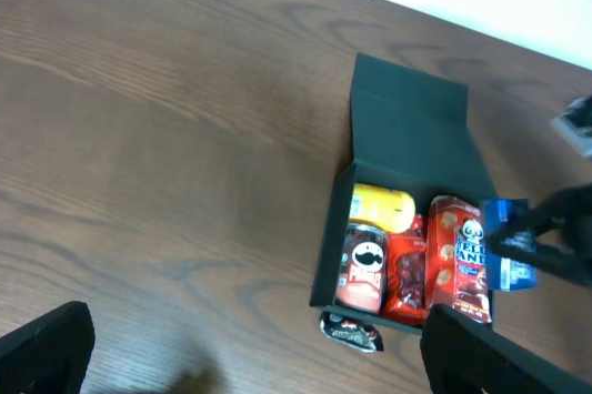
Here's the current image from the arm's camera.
With columns numbered from the left edge, is the column shift that would bring the red biscuit pack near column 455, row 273 to the centre positive or negative?

negative

Say someone nudges the red biscuit pack straight away from the middle of the picture. Would it slide left or right?

right

Would a small rightward step of the gripper, as seen by the wrist camera, shrink its side-to-side gap to the dark packet near column 347, row 331?

yes

